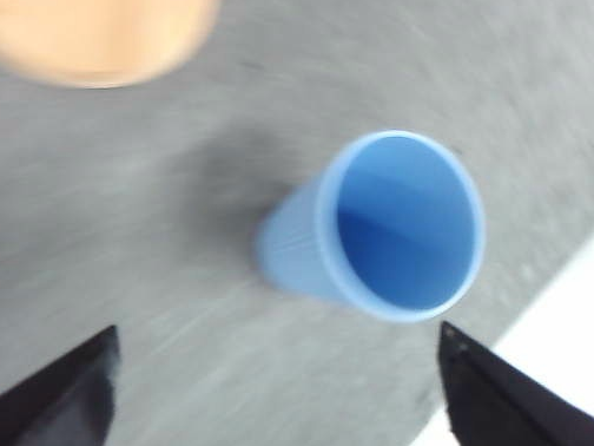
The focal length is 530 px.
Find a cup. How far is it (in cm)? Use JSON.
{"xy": [380, 236], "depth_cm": 30.6}
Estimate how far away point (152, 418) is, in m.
0.283
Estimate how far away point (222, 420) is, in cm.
29.7
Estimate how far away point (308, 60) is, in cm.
36.1
